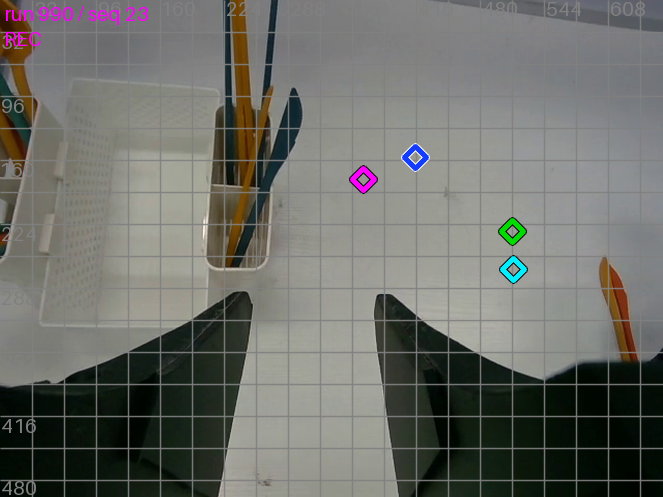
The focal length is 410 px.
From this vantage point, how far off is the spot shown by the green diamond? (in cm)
About 46.4 cm
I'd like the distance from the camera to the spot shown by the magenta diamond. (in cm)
About 45.1 cm
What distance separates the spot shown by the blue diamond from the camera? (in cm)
About 46.5 cm
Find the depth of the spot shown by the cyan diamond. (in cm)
About 45.6 cm
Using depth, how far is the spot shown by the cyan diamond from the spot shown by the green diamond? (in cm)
About 4.5 cm
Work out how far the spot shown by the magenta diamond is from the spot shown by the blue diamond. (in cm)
About 6.9 cm
